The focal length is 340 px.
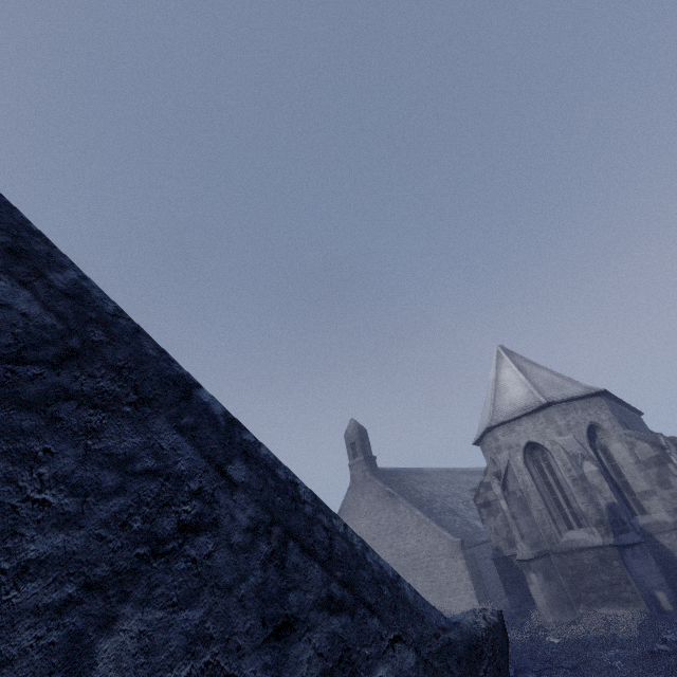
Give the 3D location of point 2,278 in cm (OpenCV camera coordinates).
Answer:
(-138, -25, 140)

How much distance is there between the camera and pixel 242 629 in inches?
49.7

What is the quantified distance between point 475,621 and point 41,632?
7.07 ft

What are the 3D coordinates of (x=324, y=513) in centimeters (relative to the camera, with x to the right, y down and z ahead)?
(-8, 93, 180)

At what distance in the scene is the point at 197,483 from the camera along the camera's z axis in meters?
1.43

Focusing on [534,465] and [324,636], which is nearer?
[324,636]

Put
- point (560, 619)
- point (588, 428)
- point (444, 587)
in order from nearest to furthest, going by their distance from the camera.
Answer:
point (560, 619)
point (588, 428)
point (444, 587)

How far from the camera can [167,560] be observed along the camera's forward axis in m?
1.24

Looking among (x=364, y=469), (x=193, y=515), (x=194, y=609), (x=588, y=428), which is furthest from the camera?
(x=364, y=469)

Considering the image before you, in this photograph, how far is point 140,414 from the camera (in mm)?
1441

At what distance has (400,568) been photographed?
21.6 m

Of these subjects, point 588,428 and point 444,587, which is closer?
point 588,428

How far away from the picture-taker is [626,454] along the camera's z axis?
13.8 metres

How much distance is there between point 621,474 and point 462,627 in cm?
1664

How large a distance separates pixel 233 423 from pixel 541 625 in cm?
1689

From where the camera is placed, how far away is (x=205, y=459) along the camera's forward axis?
1.51 m

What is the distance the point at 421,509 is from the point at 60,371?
25006 millimetres

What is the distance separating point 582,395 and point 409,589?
1677cm

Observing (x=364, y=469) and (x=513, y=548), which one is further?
(x=364, y=469)

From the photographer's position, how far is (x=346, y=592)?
1574mm

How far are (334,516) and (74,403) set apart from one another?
1.35 m

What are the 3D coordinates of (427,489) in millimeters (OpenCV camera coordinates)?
(7051, 11891, 26703)

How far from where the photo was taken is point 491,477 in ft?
49.4
